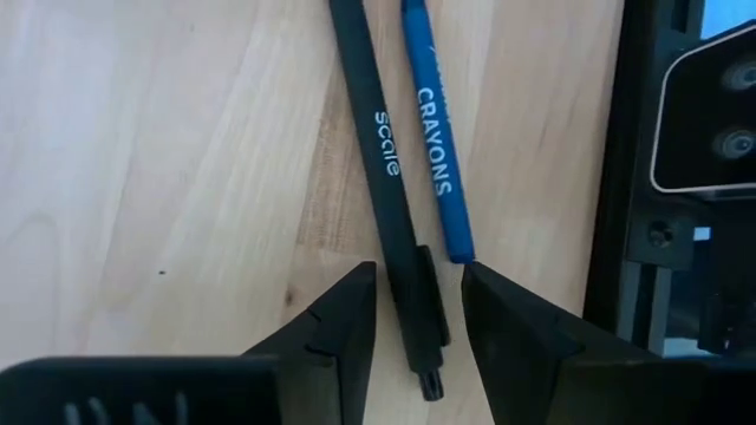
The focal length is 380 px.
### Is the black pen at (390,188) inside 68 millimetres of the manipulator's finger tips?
yep

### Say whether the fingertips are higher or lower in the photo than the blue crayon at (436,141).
lower

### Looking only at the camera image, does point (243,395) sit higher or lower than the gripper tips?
lower

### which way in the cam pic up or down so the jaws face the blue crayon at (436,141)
up

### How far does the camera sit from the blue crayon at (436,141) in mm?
110 millimetres

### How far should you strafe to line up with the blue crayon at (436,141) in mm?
6 millimetres to the right

